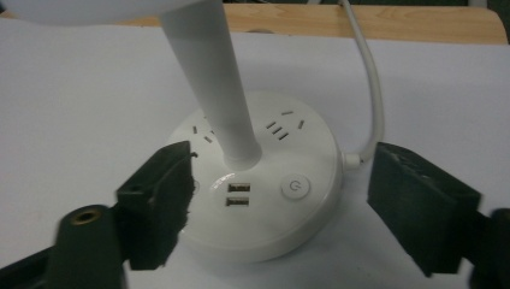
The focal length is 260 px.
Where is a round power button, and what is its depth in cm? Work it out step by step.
Pixel: (295, 186)
Edges: (280, 186), (309, 186)
Apparent span = 309 - 280 = 29 px
Actual span ~ 1.6 cm
Distance = focal length * actual span / apparent span = 260 * 1.6 / 29 = 14.3 cm
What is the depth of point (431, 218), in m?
0.069
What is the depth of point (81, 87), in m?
0.288
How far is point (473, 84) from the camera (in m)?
0.206
